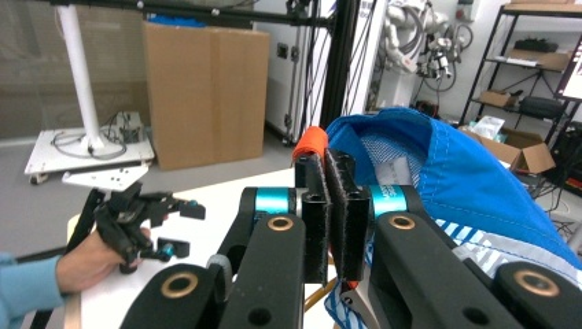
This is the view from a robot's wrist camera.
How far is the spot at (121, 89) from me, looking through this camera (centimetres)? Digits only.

220.7

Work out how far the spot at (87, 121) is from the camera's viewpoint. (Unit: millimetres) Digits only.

1851

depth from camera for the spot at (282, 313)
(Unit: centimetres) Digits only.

4.6

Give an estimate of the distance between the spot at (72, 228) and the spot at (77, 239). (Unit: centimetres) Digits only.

14.6

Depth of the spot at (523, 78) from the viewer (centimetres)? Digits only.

265.8

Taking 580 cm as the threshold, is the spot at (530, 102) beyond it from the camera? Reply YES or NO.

NO

